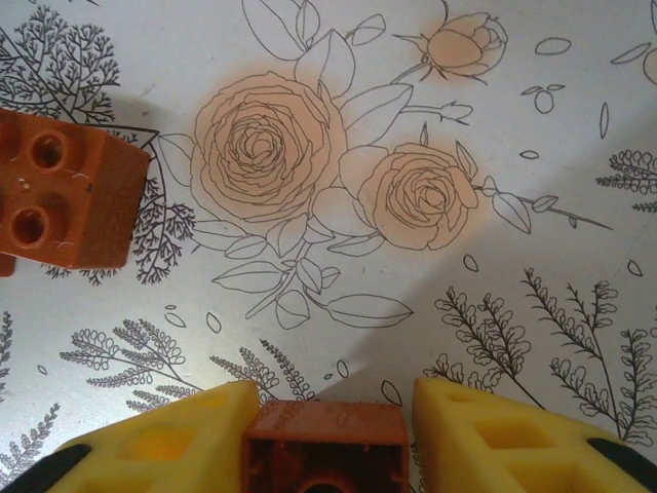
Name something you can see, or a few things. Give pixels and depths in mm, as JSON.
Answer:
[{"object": "orange-brown lego brick", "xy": [324, 423], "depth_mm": 83}]

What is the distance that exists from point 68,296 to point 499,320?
11.1 centimetres

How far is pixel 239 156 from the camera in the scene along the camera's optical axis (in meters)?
0.103

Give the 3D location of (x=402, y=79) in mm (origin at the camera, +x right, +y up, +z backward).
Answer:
(18, 42, -100)

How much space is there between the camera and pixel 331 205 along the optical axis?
0.101 m

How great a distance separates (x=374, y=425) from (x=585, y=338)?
5.4 cm

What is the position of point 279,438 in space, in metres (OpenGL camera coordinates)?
(-0.010, -0.037, -0.077)

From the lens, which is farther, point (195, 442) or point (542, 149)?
point (542, 149)

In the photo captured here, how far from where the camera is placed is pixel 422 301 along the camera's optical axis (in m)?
0.097

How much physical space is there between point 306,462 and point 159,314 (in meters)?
0.052

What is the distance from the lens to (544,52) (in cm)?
9.7

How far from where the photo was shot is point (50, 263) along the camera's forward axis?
0.283ft

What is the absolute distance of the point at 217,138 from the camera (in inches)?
4.10

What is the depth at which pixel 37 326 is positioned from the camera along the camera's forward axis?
0.107 m

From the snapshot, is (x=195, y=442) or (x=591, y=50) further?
(x=591, y=50)

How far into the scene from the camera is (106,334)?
0.105m
